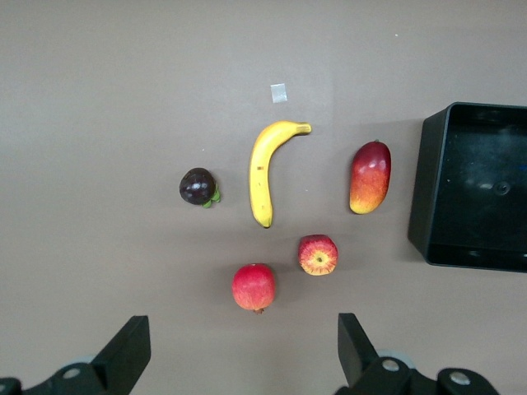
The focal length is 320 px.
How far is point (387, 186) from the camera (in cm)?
51.9
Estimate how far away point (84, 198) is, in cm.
58.0
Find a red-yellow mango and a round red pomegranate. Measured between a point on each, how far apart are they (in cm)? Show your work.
Red-yellow mango: pixel (369, 177), depth ~ 50.7 cm
Round red pomegranate: pixel (254, 286), depth ~ 53.4 cm
Offset in the image plane ~ 25.8 cm
Depth offset = 53.4 - 50.7 = 2.7 cm
Distance = sqrt(offset in the image plane**2 + depth offset**2) = sqrt(25.8**2 + 2.7**2) = 25.9 cm
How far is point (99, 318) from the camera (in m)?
0.62
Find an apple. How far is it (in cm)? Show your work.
Location: (317, 254)
Edge pixels: (318, 234), (318, 275)
Apparent size = 275 - 234 = 41 px
True size ~ 6.7 cm
Distance from the camera = focal length * true size / apparent size = 320 * 6.7 / 41 = 52.3 cm
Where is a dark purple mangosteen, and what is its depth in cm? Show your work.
Location: (199, 187)
Edge pixels: (182, 197), (215, 180)
Apparent size = sqrt((215 - 182)**2 + (197 - 180)**2) = 37 px
True size ~ 6.1 cm
Distance from the camera = focal length * true size / apparent size = 320 * 6.1 / 37 = 52.8 cm
